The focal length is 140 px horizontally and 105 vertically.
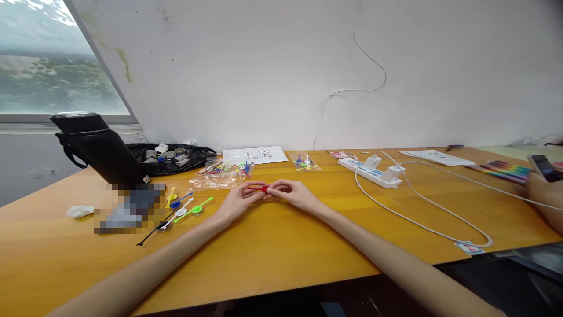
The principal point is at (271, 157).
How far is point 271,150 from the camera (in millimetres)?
679

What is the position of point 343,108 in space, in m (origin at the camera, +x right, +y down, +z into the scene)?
(0.322, -0.293, 0.626)

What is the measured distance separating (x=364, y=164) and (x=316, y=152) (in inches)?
9.52

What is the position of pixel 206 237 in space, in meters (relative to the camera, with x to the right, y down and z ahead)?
(-0.119, 0.194, 0.254)

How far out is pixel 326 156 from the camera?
0.701m

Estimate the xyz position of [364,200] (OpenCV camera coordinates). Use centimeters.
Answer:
(26.9, 17.0, 40.3)

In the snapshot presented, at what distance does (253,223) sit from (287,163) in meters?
0.346

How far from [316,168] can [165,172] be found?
0.557 metres

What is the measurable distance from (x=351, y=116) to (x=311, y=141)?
233 millimetres

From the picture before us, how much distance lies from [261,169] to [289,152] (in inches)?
7.50

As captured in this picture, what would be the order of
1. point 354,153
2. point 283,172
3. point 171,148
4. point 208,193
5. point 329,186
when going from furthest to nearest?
point 354,153
point 171,148
point 283,172
point 329,186
point 208,193

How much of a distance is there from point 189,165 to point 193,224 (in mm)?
293

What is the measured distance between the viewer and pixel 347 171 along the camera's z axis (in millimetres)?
539

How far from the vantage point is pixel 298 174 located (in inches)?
20.44

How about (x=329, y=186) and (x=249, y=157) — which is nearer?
(x=329, y=186)

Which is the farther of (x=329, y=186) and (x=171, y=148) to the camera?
(x=171, y=148)

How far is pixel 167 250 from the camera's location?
218mm

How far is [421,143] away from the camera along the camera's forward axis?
2.770 feet

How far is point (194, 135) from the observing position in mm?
630

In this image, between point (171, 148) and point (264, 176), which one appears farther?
point (171, 148)

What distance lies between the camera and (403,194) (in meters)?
0.435

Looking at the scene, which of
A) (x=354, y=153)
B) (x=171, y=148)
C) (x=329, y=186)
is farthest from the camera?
(x=354, y=153)

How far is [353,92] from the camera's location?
59.3 centimetres
